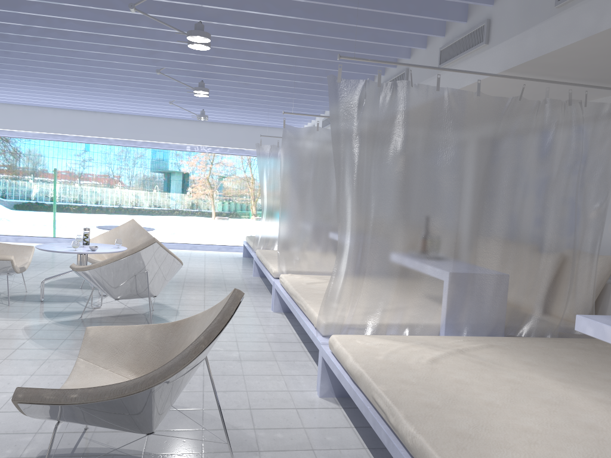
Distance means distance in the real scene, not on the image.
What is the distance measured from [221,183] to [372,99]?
29.6 ft

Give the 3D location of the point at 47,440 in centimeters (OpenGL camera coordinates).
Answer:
(-115, -95, -236)

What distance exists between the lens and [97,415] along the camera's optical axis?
5.99 feet

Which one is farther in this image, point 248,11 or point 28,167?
point 28,167

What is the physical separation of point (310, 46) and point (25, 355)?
3.25 meters

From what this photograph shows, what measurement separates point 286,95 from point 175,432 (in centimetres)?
527

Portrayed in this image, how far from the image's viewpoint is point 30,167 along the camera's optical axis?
36.3 ft

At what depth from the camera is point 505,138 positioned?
10.7 ft

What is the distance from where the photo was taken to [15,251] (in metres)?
5.40

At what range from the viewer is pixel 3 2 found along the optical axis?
162 inches

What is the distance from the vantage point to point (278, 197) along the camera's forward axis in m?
7.46

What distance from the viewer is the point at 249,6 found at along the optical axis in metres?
3.77

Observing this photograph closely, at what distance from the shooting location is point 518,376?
7.94 ft

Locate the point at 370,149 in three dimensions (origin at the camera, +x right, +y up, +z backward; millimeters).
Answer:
(383, 468, -3106)

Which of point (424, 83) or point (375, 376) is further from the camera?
point (424, 83)

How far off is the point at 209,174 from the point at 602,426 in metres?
10.5

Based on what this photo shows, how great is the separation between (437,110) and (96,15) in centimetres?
287

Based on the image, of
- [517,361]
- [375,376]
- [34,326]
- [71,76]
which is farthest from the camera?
[71,76]

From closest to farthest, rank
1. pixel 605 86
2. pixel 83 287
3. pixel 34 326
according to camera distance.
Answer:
pixel 605 86 < pixel 34 326 < pixel 83 287

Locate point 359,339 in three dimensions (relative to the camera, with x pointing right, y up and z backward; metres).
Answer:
(0.30, -0.61, -2.91)

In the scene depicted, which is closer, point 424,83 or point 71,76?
point 424,83

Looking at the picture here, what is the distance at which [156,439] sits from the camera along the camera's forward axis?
2436 mm

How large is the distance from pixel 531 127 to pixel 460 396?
6.18 ft
